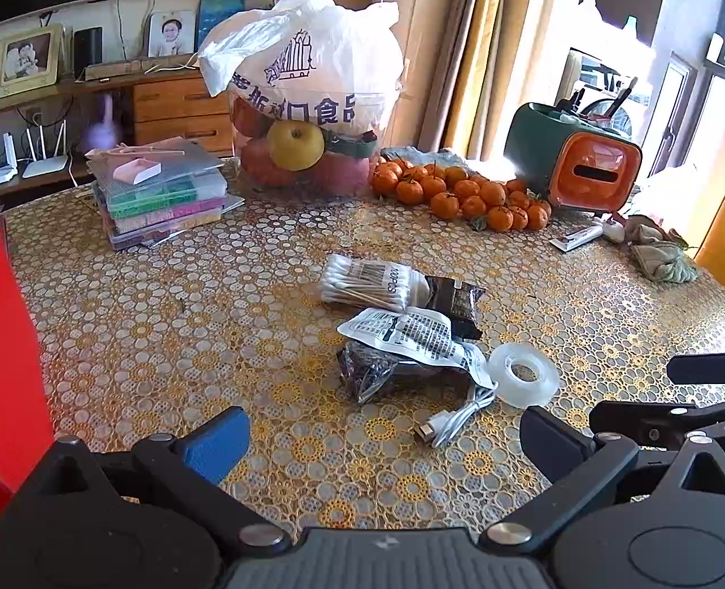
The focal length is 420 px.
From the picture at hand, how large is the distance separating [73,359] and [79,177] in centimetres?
141.6

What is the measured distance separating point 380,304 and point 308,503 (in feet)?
0.584

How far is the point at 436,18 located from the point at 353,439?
62.62 inches

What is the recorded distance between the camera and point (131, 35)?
1.339 m

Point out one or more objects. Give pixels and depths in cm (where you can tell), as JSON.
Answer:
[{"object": "clear tape roll", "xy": [525, 374]}, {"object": "cotton-swab packet", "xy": [370, 283], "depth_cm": 35.3}, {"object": "patterned lace tablecloth", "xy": [164, 317]}, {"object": "coiled white cable", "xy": [461, 419]}, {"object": "red cardboard box", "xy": [6, 351]}]

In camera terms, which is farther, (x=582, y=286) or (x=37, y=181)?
(x=37, y=181)

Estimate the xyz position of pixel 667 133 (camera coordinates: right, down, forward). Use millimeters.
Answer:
(1892, -1041, 2011)

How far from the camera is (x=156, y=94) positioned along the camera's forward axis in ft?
4.144

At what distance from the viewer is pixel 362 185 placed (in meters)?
0.527

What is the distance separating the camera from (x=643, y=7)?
1.417 m

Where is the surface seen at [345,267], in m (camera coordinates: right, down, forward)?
(-0.014, -0.023, 0.363)

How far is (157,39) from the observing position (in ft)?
4.526

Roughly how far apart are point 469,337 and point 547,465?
0.747 ft

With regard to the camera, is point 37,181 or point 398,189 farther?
point 37,181

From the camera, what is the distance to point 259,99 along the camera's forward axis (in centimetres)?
41.4

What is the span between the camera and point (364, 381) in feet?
0.852

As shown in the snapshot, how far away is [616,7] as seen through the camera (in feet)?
4.811
